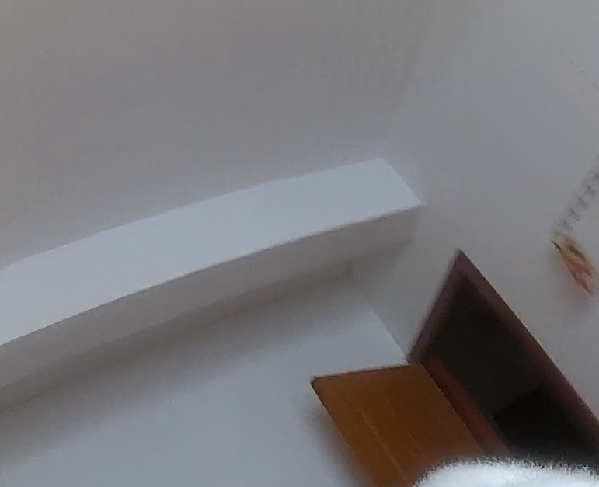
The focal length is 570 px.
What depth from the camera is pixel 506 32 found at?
70.97 inches

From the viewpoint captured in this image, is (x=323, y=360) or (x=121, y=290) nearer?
(x=121, y=290)

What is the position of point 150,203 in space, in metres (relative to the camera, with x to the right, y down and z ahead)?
(-0.539, -0.159, 2.049)

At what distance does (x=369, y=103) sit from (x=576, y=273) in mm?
1042

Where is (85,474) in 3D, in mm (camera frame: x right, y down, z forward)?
(-921, 882, 2138)

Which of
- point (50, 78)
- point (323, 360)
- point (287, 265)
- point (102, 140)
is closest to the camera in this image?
point (50, 78)

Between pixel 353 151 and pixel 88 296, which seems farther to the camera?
pixel 353 151

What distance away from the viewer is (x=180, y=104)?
1.811 metres

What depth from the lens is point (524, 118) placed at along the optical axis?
1.825 metres

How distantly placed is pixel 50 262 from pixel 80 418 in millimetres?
765

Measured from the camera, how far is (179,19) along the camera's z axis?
1.579 metres

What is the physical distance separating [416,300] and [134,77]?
1.658m

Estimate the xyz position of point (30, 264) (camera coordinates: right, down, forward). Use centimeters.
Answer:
(-94.3, 2.9, 187.4)

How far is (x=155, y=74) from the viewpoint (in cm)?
167.6

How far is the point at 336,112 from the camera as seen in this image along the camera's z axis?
221.5 cm

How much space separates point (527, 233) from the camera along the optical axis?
6.359 feet

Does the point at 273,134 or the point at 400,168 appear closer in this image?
the point at 273,134

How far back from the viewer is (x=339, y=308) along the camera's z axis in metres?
2.988

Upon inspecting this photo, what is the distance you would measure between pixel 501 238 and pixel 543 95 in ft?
1.921

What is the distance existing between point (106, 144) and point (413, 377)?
1772 mm

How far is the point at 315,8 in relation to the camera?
180.1 cm

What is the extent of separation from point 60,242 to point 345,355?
151.4cm

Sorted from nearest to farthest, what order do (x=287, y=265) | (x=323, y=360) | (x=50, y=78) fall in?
(x=50, y=78) < (x=287, y=265) < (x=323, y=360)
